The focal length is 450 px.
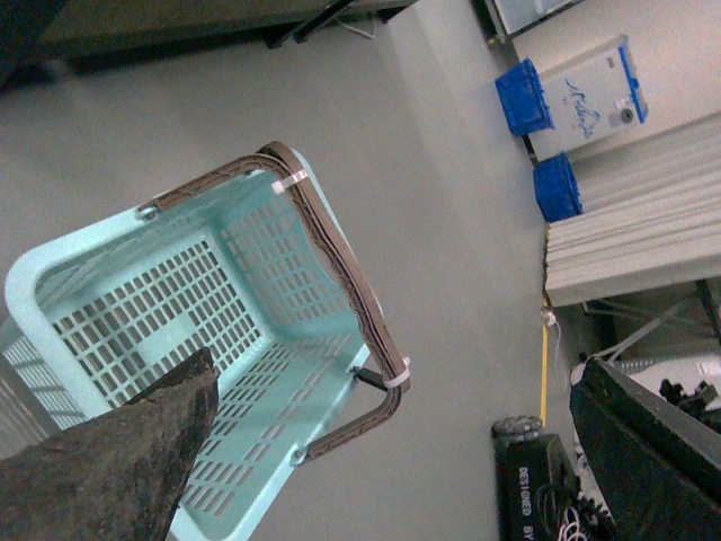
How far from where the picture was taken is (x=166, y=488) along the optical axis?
78 mm

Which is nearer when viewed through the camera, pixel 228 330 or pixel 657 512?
pixel 657 512

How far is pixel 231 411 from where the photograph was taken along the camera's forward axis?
1.878 ft

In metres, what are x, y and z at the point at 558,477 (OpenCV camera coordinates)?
(0.581, 0.588, 1.306)

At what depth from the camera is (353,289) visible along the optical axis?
0.413 meters

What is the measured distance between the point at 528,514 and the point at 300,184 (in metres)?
1.240

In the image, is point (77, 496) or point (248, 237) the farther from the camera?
point (248, 237)

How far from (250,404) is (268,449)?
117 mm

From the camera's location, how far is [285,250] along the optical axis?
0.633 m

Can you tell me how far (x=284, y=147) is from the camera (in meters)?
0.405

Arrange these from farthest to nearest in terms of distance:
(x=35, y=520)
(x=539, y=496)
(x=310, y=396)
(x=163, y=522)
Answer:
1. (x=539, y=496)
2. (x=310, y=396)
3. (x=163, y=522)
4. (x=35, y=520)

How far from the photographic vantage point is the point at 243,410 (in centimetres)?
56.2

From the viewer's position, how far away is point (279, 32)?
915 mm

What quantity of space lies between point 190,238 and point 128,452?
24.24 inches

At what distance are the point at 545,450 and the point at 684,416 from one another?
1.399m

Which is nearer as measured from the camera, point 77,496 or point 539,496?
point 77,496

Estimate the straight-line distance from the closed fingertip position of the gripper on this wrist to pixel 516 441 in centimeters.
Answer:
144.1

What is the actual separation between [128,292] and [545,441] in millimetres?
1231

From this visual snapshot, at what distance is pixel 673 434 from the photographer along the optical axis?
7.3cm

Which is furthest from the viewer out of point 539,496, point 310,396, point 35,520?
point 539,496

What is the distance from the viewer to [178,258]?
62.7cm

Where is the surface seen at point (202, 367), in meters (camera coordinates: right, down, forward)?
(-0.034, 0.020, 0.096)

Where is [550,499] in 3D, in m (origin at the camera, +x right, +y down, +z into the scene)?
(0.521, 0.611, 1.219)

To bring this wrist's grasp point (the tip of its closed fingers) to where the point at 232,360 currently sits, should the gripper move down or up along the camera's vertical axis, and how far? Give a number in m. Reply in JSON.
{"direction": "down", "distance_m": 0.101}

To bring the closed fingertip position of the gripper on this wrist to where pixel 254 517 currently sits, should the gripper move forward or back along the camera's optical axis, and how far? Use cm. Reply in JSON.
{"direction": "forward", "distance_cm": 29.3}

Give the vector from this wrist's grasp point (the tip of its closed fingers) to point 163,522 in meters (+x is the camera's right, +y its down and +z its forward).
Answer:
(-0.043, 0.022, -0.023)
